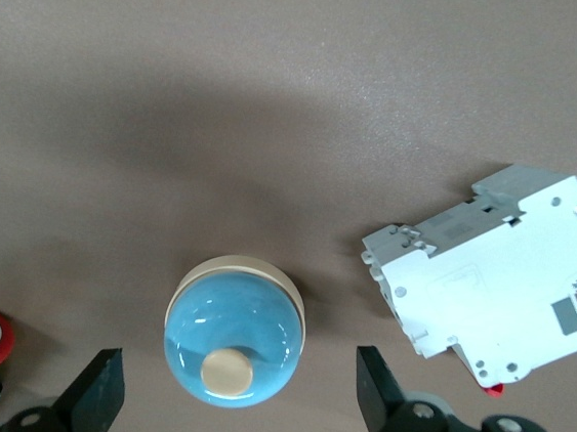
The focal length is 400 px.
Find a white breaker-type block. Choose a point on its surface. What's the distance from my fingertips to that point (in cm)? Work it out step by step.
Where the fingertips would meet: at (239, 354), depth: about 16.4 cm
White breaker-type block: at (481, 281), depth: about 14.3 cm
Ahead = object depth - fingertip depth = 14.3 - 16.4 = -2.1 cm
Right of the fingertips: about 8.9 cm
Down from the fingertips: about -3.4 cm
Distance = sqrt(ahead^2 + right^2 + down^2) = sqrt((-2.1)^2 + 8.9^2 + (-3.4)^2) = 9.8 cm
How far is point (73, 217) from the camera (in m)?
0.177
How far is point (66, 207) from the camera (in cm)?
17.6
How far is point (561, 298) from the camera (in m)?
0.143
